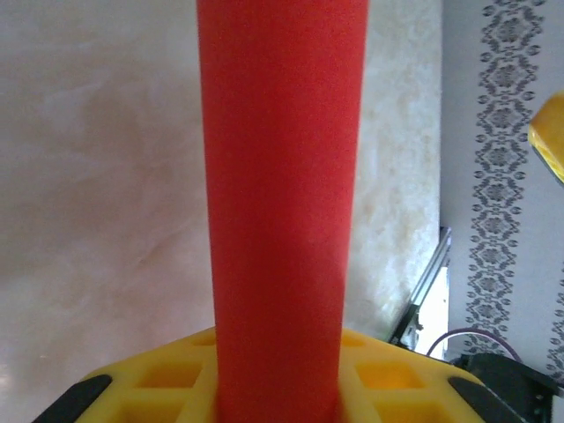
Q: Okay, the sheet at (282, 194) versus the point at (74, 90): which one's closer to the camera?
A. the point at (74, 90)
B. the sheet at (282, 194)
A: B.
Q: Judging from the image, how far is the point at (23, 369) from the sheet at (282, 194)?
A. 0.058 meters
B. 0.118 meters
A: B.
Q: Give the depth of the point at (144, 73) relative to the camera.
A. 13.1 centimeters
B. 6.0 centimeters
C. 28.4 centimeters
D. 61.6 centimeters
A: A.
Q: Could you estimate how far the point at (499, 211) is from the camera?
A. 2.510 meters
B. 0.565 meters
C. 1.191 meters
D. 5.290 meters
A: B.
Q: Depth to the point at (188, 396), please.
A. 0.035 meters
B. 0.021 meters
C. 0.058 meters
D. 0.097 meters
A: C.
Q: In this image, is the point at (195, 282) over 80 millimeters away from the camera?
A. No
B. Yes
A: B.
